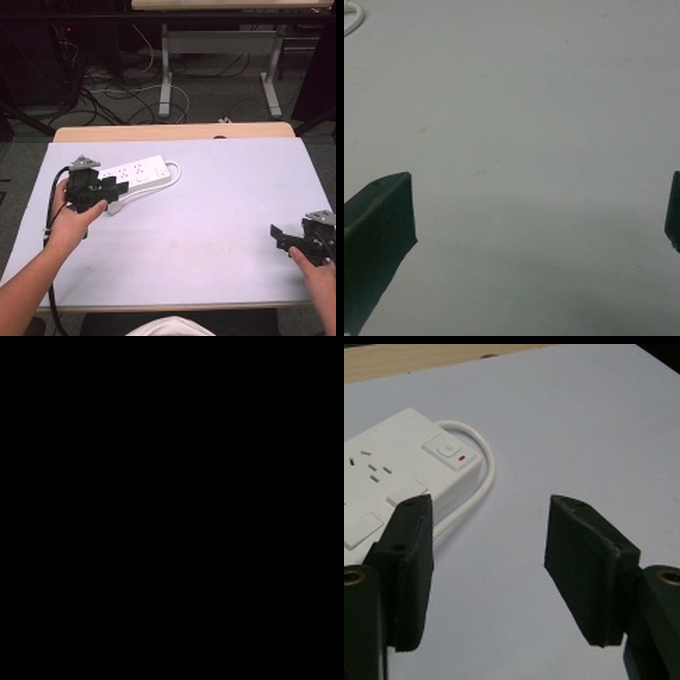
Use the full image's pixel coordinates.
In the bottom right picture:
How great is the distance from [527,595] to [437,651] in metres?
0.074

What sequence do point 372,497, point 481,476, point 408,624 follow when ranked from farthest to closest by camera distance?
point 481,476 > point 372,497 > point 408,624

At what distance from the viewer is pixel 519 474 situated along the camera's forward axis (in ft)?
1.046

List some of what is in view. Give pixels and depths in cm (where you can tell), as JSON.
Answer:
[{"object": "switch", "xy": [447, 450], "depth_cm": 27.2}, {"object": "white cord", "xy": [485, 486]}]

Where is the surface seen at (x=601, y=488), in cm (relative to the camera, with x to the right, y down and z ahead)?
(8.4, -2.2, 34.0)

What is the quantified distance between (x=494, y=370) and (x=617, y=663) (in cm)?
34.0

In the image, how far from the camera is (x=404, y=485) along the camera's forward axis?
0.791 ft

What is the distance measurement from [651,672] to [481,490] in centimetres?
22.3

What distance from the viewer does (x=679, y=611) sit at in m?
0.067

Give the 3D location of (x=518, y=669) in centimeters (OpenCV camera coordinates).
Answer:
(0.3, 9.8, 21.2)

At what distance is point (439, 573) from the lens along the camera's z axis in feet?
0.770

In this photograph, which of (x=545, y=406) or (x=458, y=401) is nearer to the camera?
(x=458, y=401)

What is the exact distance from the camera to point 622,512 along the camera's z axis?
0.328 metres

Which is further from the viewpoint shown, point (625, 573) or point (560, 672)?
point (560, 672)

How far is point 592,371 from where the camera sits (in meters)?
0.482

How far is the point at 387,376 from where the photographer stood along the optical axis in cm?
39.0

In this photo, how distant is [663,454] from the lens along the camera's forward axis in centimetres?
40.7

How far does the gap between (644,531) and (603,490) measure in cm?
5.2
